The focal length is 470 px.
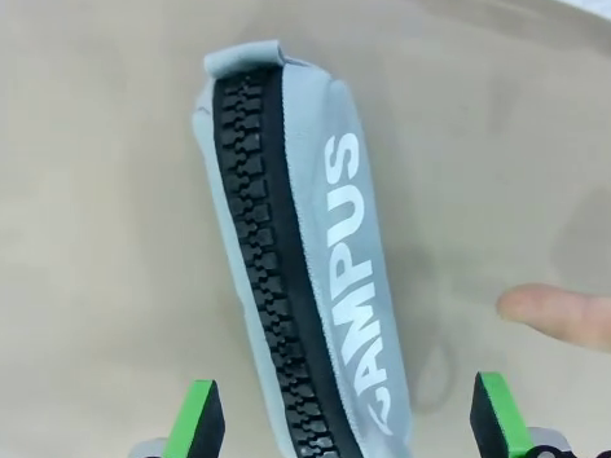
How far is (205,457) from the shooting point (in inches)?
4.47

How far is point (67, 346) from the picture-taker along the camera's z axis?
0.269m

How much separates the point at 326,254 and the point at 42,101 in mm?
206

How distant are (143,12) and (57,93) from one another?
0.230 ft

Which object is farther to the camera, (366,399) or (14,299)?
(14,299)

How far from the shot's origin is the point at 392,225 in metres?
0.240

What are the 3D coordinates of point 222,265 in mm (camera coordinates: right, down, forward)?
(-45, 20, 252)

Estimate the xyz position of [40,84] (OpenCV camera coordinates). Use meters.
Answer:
(-0.162, -0.089, 0.247)

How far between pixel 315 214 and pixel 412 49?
120mm

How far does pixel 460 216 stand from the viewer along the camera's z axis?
0.236m

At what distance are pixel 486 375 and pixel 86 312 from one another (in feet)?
0.765

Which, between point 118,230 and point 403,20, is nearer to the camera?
point 403,20

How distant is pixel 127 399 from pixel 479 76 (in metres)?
0.280

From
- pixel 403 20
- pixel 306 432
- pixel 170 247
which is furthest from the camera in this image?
pixel 170 247

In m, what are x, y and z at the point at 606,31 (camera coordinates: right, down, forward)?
(0.168, -0.116, 0.213)

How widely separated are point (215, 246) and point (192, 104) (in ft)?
0.254

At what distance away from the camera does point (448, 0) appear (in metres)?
0.221

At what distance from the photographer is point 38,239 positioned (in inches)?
10.27

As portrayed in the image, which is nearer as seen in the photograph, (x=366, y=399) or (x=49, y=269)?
(x=366, y=399)

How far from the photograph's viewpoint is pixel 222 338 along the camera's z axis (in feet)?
0.847

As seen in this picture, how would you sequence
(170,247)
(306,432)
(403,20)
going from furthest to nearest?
(170,247) → (403,20) → (306,432)

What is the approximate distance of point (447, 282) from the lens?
0.242m

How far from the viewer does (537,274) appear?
0.237 m
